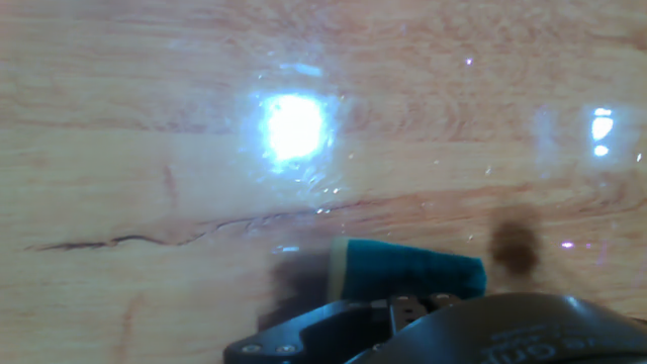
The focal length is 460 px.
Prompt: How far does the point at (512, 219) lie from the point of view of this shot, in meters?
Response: 0.244 meters.

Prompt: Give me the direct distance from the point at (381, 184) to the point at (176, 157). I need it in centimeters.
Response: 10.5 centimeters.

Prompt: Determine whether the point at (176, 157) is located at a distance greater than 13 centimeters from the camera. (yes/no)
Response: Yes.

